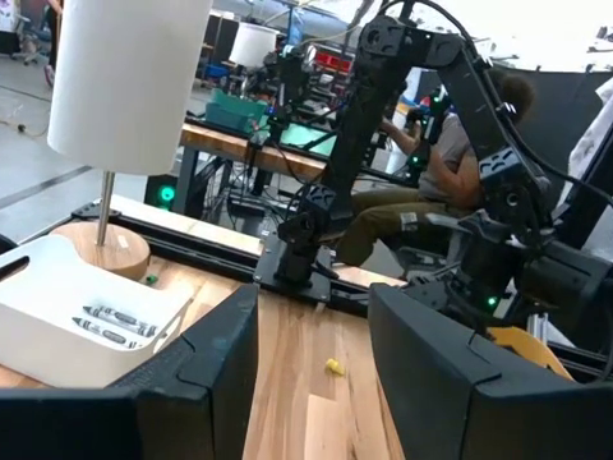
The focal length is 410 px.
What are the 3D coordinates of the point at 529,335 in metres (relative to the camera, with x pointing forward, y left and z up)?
(0.598, -0.312, -0.148)

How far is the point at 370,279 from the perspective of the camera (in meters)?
0.799

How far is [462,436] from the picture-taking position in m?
0.064

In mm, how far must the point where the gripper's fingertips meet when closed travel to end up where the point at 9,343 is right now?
395

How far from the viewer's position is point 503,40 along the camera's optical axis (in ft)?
14.432

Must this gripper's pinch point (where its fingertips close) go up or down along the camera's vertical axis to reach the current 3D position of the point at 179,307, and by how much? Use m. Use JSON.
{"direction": "down", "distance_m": 0.062}

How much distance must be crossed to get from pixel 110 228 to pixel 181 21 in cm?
33.8

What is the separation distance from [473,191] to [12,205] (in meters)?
2.595

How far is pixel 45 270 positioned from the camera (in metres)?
0.466

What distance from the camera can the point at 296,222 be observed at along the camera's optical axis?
634 mm

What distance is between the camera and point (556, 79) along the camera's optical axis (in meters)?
3.421

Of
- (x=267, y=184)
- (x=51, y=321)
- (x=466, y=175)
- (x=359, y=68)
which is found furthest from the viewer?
(x=267, y=184)

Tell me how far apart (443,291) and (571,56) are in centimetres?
467.8

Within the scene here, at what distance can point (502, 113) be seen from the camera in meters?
0.477

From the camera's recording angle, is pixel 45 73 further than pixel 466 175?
Yes

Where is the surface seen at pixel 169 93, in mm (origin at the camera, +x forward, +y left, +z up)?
(475, 161, 159)

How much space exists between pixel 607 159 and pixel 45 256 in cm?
72.2

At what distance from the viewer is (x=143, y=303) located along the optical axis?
0.477 metres

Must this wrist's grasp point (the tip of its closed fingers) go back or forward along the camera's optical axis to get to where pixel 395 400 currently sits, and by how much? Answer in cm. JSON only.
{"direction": "back", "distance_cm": 2.1}

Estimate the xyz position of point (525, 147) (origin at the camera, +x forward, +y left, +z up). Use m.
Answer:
(0.475, -0.243, 0.092)

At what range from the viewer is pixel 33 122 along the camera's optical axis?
382.4cm

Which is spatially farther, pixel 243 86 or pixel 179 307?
pixel 243 86

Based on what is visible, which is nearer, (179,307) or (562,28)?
(179,307)

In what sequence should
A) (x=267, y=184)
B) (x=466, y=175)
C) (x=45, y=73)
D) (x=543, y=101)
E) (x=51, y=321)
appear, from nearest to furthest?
1. (x=51, y=321)
2. (x=466, y=175)
3. (x=267, y=184)
4. (x=543, y=101)
5. (x=45, y=73)

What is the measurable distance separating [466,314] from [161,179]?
1.954m

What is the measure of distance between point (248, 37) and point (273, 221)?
3.733 ft

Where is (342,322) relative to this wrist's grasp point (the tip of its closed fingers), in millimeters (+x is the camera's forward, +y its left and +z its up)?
(535, -52, -123)
